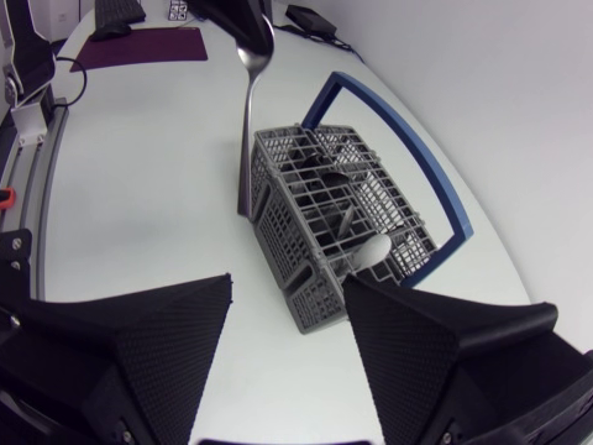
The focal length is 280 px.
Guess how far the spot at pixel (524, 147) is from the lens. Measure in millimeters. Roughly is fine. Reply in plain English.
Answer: Relative to the camera, the spot at pixel (524, 147) sits at a depth of 488 millimeters.
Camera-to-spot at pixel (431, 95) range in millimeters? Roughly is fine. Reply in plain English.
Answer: From the viewpoint of this photo, the spot at pixel (431, 95) is 692 millimeters away.
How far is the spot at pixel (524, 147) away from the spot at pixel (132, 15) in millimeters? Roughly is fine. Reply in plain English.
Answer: Taking depth into account, the spot at pixel (524, 147) and the spot at pixel (132, 15) are 1159 millimeters apart.
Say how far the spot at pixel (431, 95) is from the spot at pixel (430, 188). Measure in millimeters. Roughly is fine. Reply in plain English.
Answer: The spot at pixel (430, 188) lies at a distance from the spot at pixel (431, 95) of about 331 millimeters.
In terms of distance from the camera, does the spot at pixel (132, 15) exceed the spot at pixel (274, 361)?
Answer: Yep.
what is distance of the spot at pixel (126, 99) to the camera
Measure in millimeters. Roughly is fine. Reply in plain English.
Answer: Along the camera's viewing axis, the spot at pixel (126, 99) is 425 millimeters out.
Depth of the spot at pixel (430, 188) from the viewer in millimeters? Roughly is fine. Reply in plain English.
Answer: Relative to the camera, the spot at pixel (430, 188) sits at a depth of 571 millimeters.
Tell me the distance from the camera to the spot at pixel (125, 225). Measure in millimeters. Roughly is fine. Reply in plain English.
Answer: The camera is separated from the spot at pixel (125, 225) by 311 millimeters.
